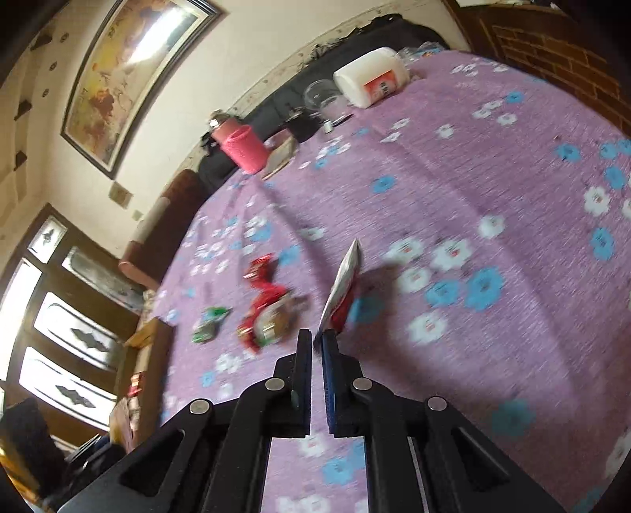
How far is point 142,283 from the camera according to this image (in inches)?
52.08

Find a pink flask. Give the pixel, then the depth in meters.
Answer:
(238, 146), 0.477 meters

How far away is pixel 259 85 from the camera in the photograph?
4.040ft

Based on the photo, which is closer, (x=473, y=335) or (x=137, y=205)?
(x=473, y=335)

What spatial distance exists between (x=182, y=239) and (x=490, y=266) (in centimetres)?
175.6

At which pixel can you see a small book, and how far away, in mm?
[280,155], 460 mm

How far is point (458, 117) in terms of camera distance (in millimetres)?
184

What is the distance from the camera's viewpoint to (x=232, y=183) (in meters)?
0.63

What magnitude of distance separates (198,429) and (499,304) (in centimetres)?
14.6

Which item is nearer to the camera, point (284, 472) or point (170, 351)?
point (284, 472)

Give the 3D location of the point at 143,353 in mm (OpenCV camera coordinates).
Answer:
(-377, 183, 425)

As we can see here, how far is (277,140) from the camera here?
532mm

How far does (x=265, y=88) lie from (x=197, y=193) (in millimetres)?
969

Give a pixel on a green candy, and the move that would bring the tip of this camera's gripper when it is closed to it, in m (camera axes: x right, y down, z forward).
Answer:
[208,323], offset (-0.126, 0.026, 0.142)

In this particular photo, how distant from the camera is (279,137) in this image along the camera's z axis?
0.53 metres

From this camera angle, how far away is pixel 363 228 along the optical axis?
0.669 ft

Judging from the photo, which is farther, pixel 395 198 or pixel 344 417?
pixel 395 198

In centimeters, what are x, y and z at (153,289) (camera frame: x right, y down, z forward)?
(-105.5, 11.6, 136.6)

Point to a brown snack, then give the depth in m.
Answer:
(275, 321), 0.184 m

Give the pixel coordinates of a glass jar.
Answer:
[322, 95]

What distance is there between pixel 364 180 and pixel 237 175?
0.51 meters

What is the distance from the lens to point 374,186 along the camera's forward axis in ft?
0.73
